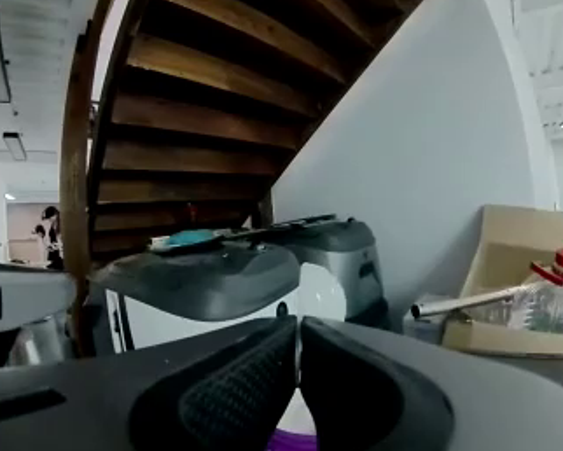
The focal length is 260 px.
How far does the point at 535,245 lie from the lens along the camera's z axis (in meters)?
0.837

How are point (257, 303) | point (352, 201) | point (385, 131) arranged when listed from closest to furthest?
1. point (257, 303)
2. point (385, 131)
3. point (352, 201)

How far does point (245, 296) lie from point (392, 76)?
141.1cm

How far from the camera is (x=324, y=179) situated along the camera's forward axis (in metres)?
1.711

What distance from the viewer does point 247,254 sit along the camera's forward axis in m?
0.663

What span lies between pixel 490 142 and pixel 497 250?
21.66 inches

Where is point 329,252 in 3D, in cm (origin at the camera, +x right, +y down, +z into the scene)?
(20.4, 11.9, 112.1)

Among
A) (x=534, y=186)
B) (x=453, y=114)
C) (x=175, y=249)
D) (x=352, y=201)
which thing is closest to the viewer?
(x=175, y=249)

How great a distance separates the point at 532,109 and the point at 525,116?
0.451 meters

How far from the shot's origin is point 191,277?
0.581 metres

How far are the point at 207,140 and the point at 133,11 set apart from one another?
0.811m

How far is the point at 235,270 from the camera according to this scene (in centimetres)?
60.9

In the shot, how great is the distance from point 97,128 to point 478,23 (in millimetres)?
1953

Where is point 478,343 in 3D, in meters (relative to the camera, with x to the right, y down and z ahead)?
(0.491, 0.318, 0.555)

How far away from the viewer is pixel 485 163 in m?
1.074

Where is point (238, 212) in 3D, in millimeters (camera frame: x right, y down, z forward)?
(-354, -105, 2172)

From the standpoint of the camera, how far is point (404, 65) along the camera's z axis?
122.1cm

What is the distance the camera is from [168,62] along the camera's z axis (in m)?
0.896

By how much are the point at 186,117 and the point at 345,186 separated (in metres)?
1.010

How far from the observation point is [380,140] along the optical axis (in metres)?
1.408

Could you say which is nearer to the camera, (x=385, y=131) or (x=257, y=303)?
(x=257, y=303)

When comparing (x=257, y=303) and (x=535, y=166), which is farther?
(x=535, y=166)

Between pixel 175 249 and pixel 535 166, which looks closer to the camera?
pixel 175 249
